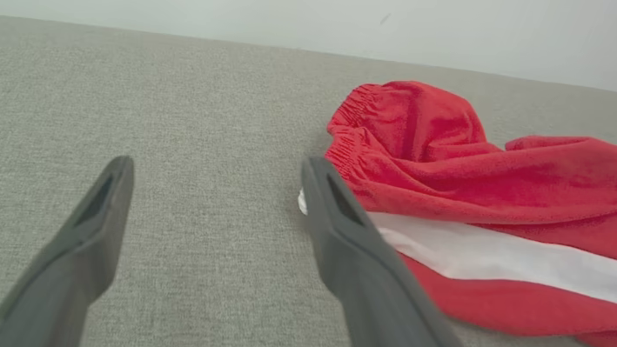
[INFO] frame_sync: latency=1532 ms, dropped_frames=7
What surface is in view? A grey, fabric-like surface
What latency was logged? 1532 ms
how far away is point (x=364, y=38) from point (x=187, y=96)
[m] Around 0.406 meters
dist the shorts at (x=527, y=208) to point (x=130, y=76) (m)? Around 0.282 meters
Tell me the distance from the camera to point (x=436, y=143). [m] Around 0.286 meters
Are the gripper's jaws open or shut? The gripper's jaws are open.
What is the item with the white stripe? It looks like a red garment with a gathered elastic edge.
